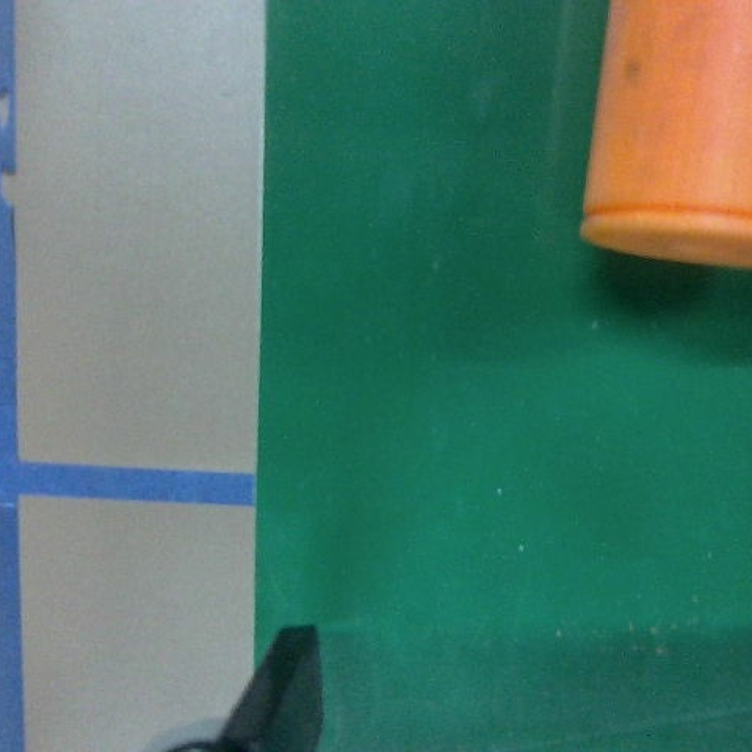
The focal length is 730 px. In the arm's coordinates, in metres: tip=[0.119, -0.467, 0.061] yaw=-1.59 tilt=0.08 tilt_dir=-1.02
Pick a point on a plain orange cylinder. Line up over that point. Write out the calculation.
Plain orange cylinder: at (732, 118)
Where the gripper would land: (536, 638)
Error right in the image ≈ 0.028 m
Error up in the image ≈ 0.101 m
Image right, in the arm's axes = (cos(yaw), sin(yaw)) = (cos(-1.59), sin(-1.59)) = (-0.019, -1.000)
Image up, in the arm's axes = (-sin(yaw), cos(yaw)) = (1.000, -0.019)
Move = error right × image right + error up × image up = 0.028 × (-0.019, -1.000) + 0.101 × (1.000, -0.019) = (0.100, -0.030) m
Target = tip + move = (0.119, -0.467) + (0.100, -0.030) = (0.219, -0.497) m
Length of the move = √(0.100² + (-0.030)²) = 0.104 m
Lined up before moving (within 0.02 m)? 0.104 ≥ 0.02, so no
